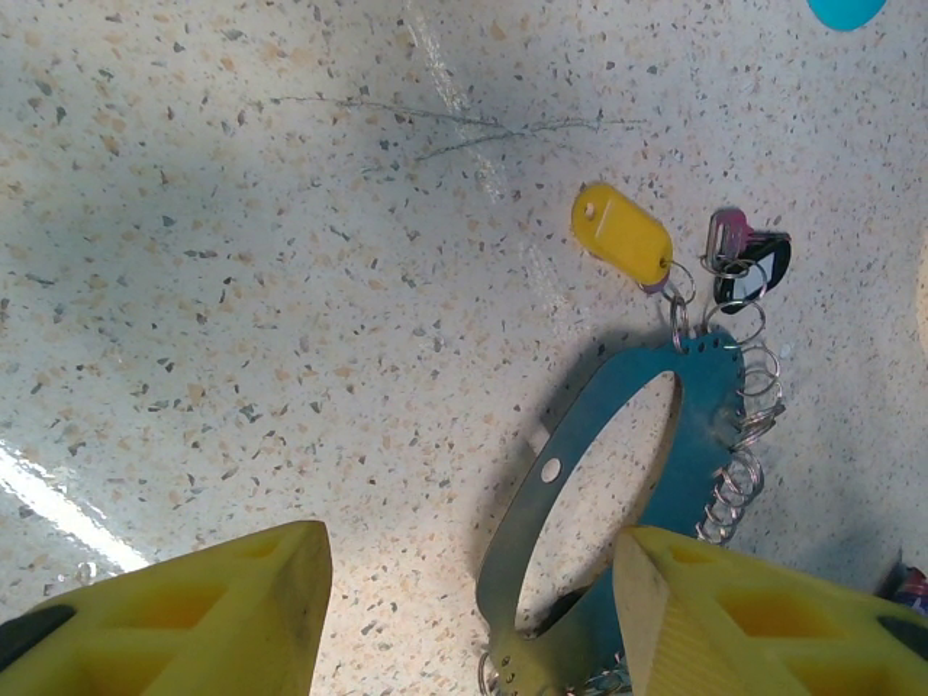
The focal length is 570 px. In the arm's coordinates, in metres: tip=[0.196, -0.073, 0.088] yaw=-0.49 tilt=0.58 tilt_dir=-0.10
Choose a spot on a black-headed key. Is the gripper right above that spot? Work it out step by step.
Black-headed key: at (750, 268)
Where the gripper would land: (326, 405)
Gap right in the image ≈ 0.179 m
Gap up in the image ≈ 0.028 m
Image right, in the arm's axes = (cos(yaw), sin(yaw)) = (cos(-0.49), sin(-0.49)) = (0.882, -0.471)
Image up, in the arm's axes = (-sin(yaw), cos(yaw)) = (0.471, 0.882)
Move = gap right · image right + gap up · image up = 0.179 · (0.882, -0.471) + 0.028 · (0.471, 0.882) = (0.171, -0.060) m
Goal = tip + move = (0.196, -0.073) + (0.171, -0.060) = (0.367, -0.133) m
Distance to move = √(0.171² + (-0.060)²) = 0.181 m
Lined up (within 0.02 m)? 0.181 ≥ 0.02, so no
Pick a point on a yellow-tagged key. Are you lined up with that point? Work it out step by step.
Yellow-tagged key: at (621, 232)
Where the gripper would land: (326, 405)
Gap right in the image ≈ 0.103 m
Gap up in the image ≈ 0.045 m
Image right, in the arm's axes = (cos(yaw), sin(yaw)) = (cos(-0.49), sin(-0.49)) = (0.882, -0.471)
Image up, in the arm's axes = (-sin(yaw), cos(yaw)) = (0.471, 0.882)
Move = gap right · image right + gap up · image up = 0.103 · (0.882, -0.471) + 0.045 · (0.471, 0.882) = (0.112, -0.009) m
Goal = tip + move = (0.196, -0.073) + (0.112, -0.009) = (0.308, -0.082) m
Distance to move = √(0.112² + (-0.009)²) = 0.112 m
Lined up (within 0.02 m)? 0.112 ≥ 0.02, so no
